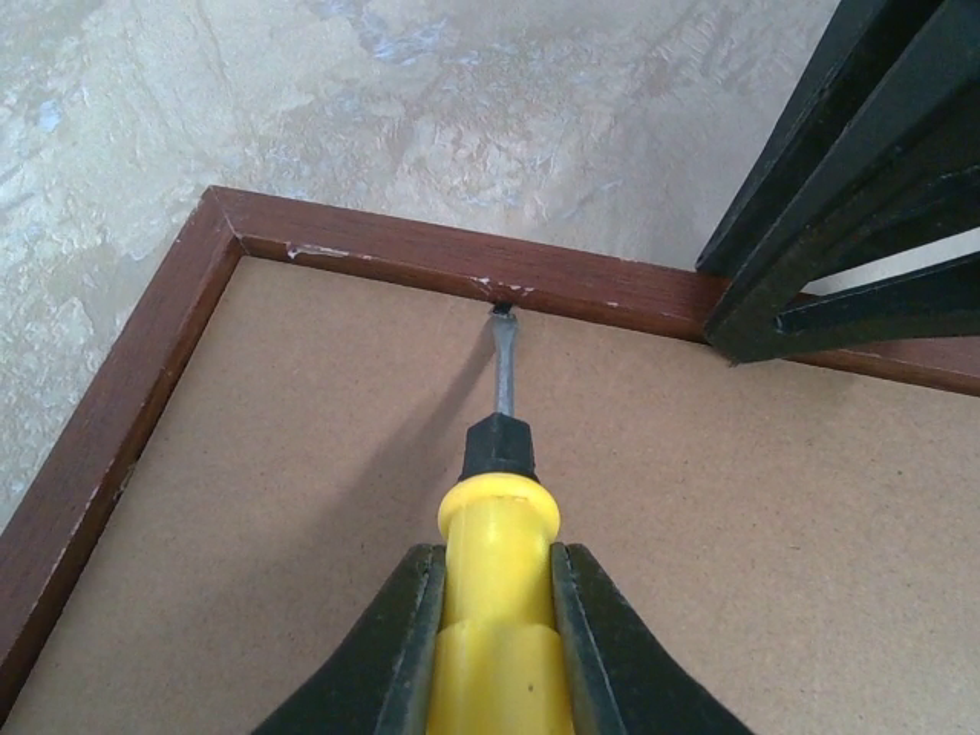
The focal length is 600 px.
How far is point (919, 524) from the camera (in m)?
0.132
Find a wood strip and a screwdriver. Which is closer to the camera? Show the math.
Wood strip: at (49, 539), depth ≈ 12.8 cm
Screwdriver: at (498, 674), depth ≈ 6.0 cm
Depths: 6.0 < 12.8
Answer: screwdriver
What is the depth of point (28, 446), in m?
0.148
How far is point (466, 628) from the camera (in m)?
0.067
